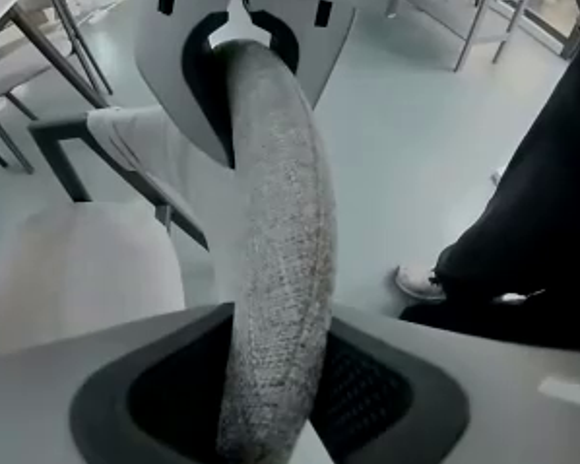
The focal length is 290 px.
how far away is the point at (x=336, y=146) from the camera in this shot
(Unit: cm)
103.6
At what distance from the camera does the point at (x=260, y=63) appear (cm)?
12.0
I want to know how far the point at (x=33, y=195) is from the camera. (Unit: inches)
36.3
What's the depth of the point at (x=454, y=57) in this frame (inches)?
49.2
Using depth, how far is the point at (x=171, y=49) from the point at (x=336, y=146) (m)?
0.992
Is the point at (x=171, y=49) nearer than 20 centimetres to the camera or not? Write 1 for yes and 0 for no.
1
